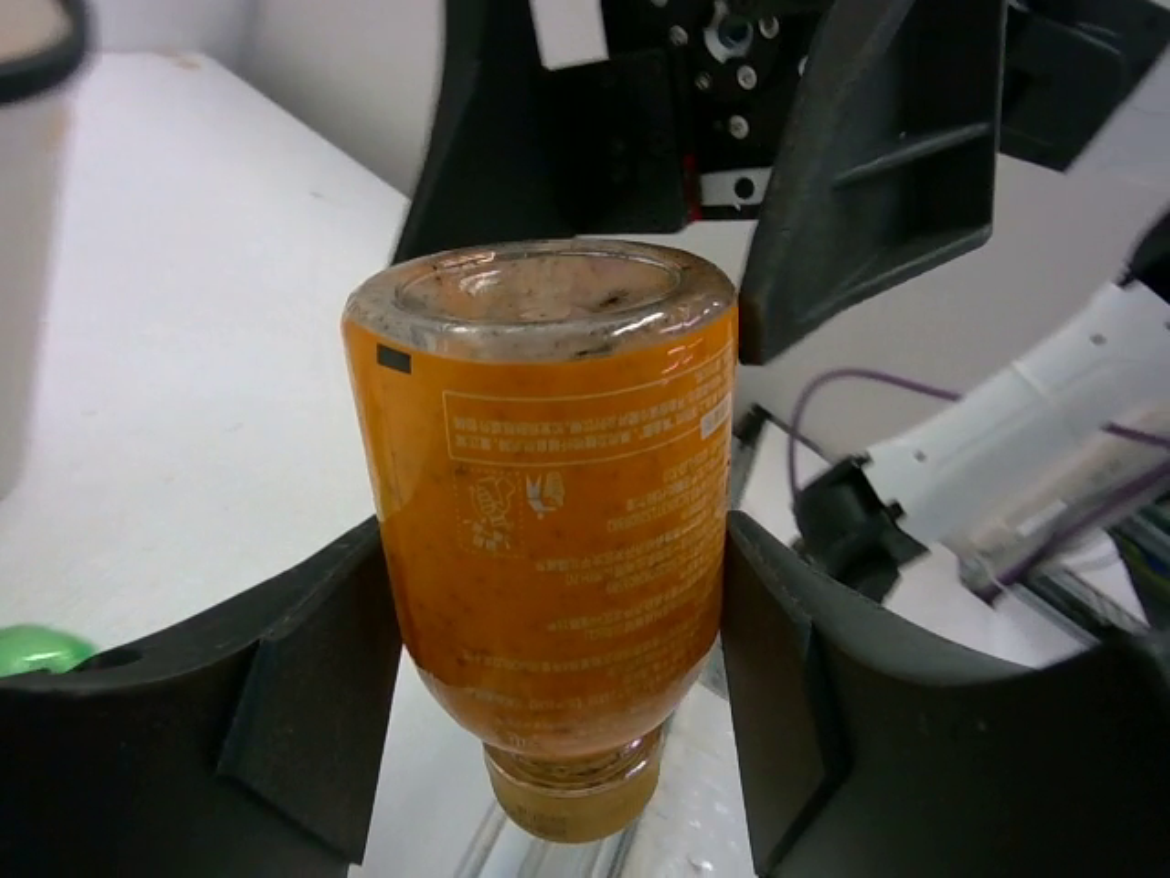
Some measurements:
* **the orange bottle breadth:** 5.3 cm
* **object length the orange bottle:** 11.2 cm
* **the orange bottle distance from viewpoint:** 8.5 cm
